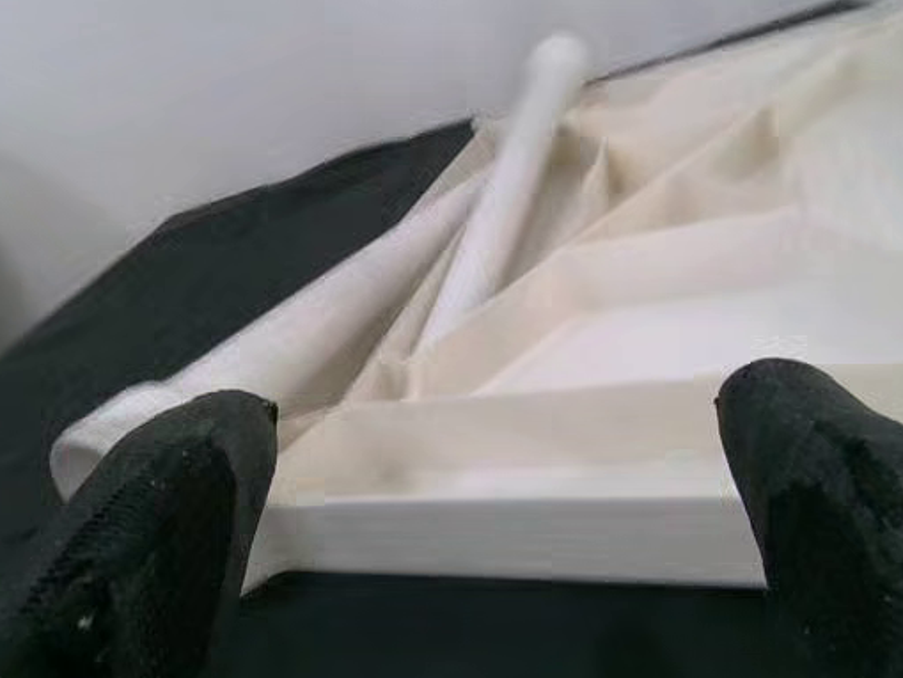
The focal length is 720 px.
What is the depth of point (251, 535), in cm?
9.0
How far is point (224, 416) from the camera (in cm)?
8.7
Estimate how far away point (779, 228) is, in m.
0.26
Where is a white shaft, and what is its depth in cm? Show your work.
Location: (492, 236)
Edges: (486, 185), (531, 202)
Size in pixels = sqrt((531 - 486)^2 + (202 - 185)^2) = 48 px
True size: about 2.3 cm
Distance from the camera = focal length * true size / size in pixels = 720 * 2.3 / 48 = 34.5 cm
